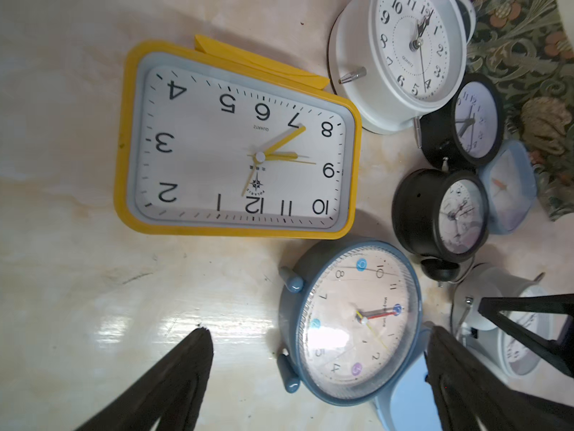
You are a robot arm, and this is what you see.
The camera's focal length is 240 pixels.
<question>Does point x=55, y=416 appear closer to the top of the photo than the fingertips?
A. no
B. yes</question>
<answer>A. no</answer>
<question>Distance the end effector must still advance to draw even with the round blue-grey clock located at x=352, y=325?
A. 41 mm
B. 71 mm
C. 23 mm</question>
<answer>B. 71 mm</answer>
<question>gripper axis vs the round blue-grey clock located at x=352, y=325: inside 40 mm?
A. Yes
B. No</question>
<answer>B. No</answer>
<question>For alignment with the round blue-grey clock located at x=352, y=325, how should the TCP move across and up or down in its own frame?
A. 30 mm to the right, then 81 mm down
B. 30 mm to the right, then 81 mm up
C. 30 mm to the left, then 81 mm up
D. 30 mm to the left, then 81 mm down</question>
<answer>A. 30 mm to the right, then 81 mm down</answer>
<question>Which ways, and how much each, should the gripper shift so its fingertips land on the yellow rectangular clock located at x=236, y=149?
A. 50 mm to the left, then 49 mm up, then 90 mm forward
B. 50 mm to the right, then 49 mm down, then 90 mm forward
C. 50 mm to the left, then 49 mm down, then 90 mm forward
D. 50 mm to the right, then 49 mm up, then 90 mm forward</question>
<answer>A. 50 mm to the left, then 49 mm up, then 90 mm forward</answer>
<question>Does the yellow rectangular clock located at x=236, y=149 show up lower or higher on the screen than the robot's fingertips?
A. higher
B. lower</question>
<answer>A. higher</answer>
